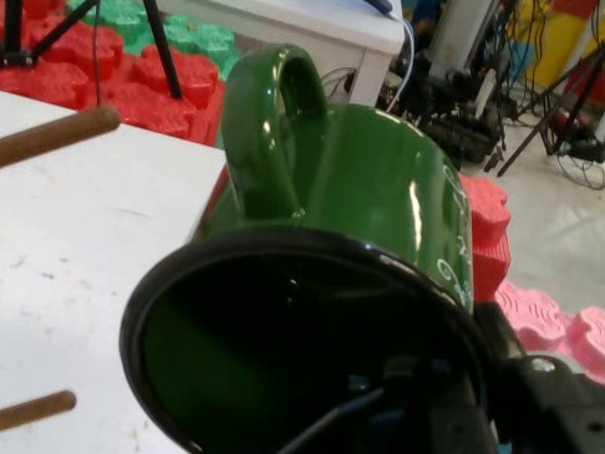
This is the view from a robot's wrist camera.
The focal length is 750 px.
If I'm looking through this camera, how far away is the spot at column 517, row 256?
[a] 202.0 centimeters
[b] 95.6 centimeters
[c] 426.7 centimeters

a

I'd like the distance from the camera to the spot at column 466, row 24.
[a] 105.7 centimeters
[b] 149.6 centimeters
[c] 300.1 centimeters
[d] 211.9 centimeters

d

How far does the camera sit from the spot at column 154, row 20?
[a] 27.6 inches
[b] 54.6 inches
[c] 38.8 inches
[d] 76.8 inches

c

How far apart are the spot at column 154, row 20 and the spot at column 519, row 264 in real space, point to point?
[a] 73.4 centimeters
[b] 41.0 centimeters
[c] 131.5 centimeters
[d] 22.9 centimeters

c

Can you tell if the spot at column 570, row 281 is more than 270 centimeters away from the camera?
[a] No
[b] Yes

a

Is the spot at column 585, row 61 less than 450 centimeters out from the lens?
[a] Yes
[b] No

a

